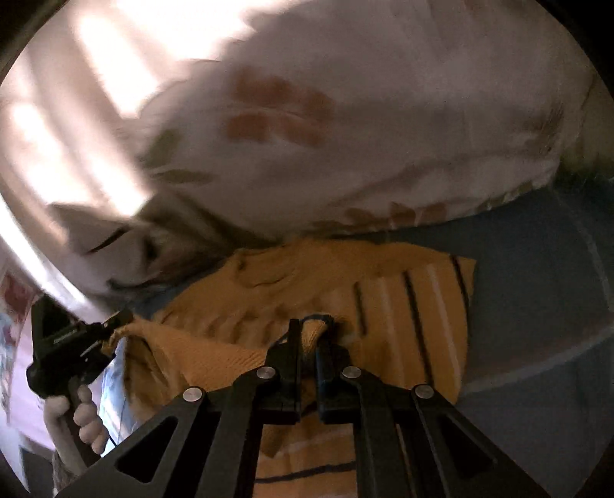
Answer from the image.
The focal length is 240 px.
Operator: Looking at this photo, is pixel <446, 286> farther from the camera than pixel <234, 333>?
Robot: no
Operator: Please report the distance between the lens and pixel <464, 172>.
Robot: about 14.7 centimetres
Operator: Is pixel <421, 197> nearer the camera than pixel <423, 379>, or is it the reverse?
Robot: pixel <423, 379>
Operator: Which is farther away in this picture, pixel <414, 274> or pixel <160, 217>?
Robot: pixel <160, 217>
